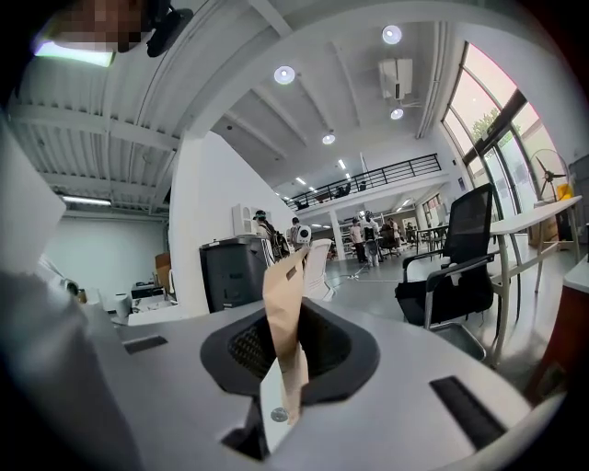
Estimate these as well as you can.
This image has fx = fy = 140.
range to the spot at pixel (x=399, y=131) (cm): 419
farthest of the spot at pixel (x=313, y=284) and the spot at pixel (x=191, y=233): spot at pixel (x=191, y=233)
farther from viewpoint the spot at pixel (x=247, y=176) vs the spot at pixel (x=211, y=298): spot at pixel (x=247, y=176)
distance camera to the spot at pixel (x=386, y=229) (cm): 430
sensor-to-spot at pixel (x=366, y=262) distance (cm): 404
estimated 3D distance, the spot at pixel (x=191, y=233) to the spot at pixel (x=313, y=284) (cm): 122
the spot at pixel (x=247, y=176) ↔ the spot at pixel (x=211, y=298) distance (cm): 295
